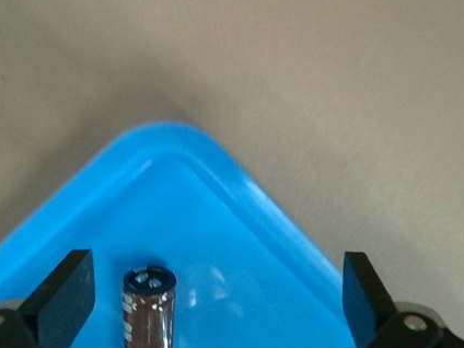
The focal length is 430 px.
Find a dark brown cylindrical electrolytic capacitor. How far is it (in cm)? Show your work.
Pixel: (148, 287)
Edge pixels: (124, 319), (172, 319)
Apparent size = 172 − 124 = 48 px
Actual size ≈ 2.5 cm
Distance = focal length × actual size / apparent size = 430 × 2.5 / 48 = 22.4 cm
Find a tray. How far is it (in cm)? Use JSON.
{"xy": [162, 197], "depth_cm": 23.9}
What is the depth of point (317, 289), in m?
0.249
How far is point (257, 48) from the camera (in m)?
0.236
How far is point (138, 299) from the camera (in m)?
0.221
